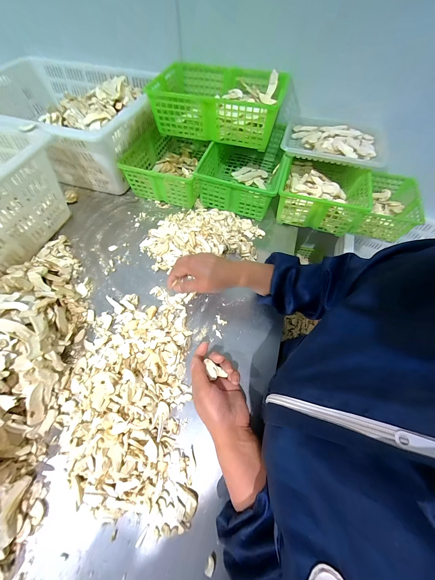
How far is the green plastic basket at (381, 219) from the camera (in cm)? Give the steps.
Opposite edges: (355, 223), (424, 222)
Physical span ≈ 22.6 cm
Span in the image = √((424 - 355)² + (223 - 222)²) = 69 px
Focal length ≈ 210 px
Distance = focal length × physical span / span in the image = 210 × 22.6 / 69 = 68.8 cm
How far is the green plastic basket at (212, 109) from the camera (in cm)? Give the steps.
Opposite edges: (145, 88), (281, 109)
Physical span ≈ 38.9 cm
Span in the image = √((281 - 145)² + (109 - 88)²) = 138 px
Distance = focal length × physical span / span in the image = 210 × 38.9 / 138 = 59.2 cm
